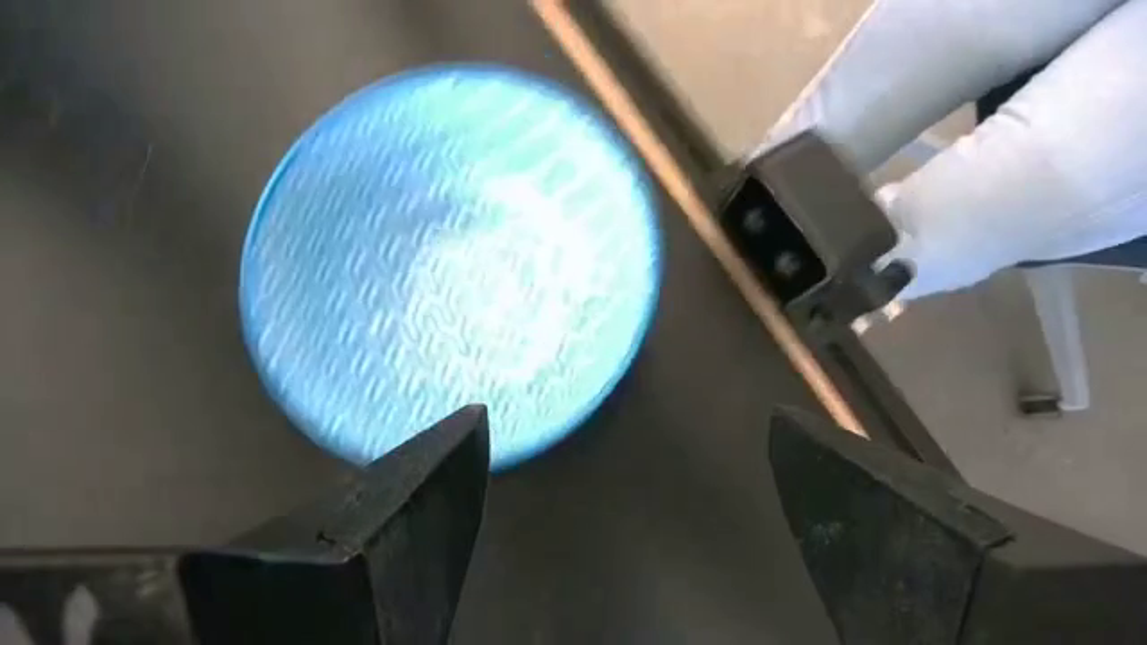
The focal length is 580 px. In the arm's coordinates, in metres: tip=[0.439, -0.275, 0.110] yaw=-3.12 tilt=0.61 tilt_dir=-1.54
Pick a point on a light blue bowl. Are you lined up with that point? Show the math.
Light blue bowl: at (452, 278)
Spot straight below the gripper: (610, 456)
Gap right in the image: about -0.052 m
Gap up in the image: about 0.055 m
Image right, in the arm's axes = (cos(yaw), sin(yaw)) = (cos(-3.12), sin(-3.12)) = (-1.000, -0.022)
Image up, in the arm's axes = (-sin(yaw), cos(yaw)) = (0.022, -1.000)
Move = gap right * image right + gap up * image up = -0.052 * (-1.000, -0.022) + 0.055 * (0.022, -1.000) = (0.053, -0.054) m
Goal = tip + move = (0.439, -0.275) + (0.053, -0.054) = (0.492, -0.329) m
Length of the move = sqrt(0.053^2 + (-0.054)^2) = 0.076 m
Lined up (within 0.02 m)? 0.076 >= 0.02, so no
